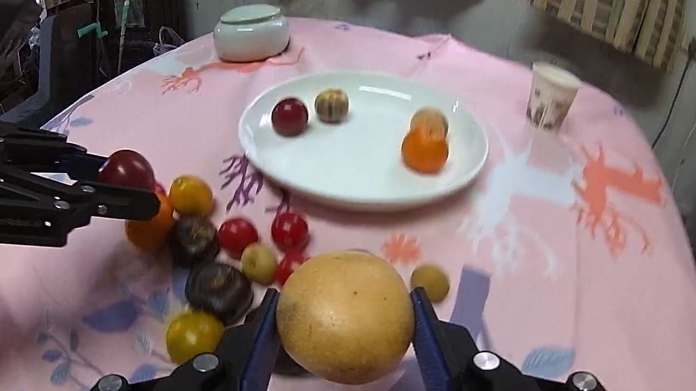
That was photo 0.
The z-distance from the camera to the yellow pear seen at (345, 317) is 9.3 cm.
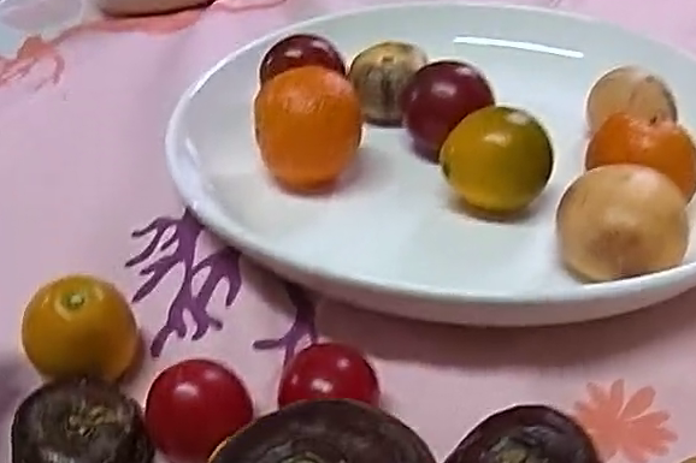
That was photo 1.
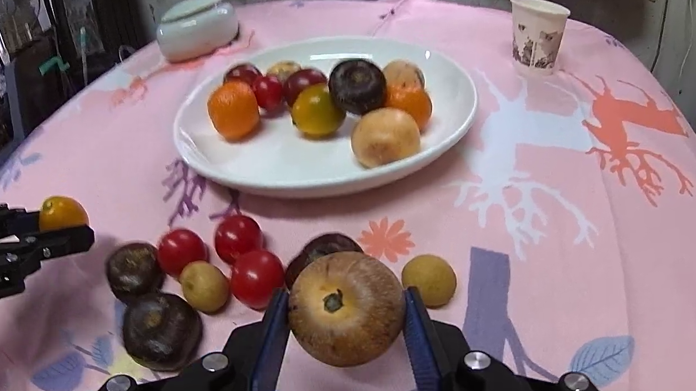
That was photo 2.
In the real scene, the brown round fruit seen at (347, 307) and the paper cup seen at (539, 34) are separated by 35.3 cm, point to point.
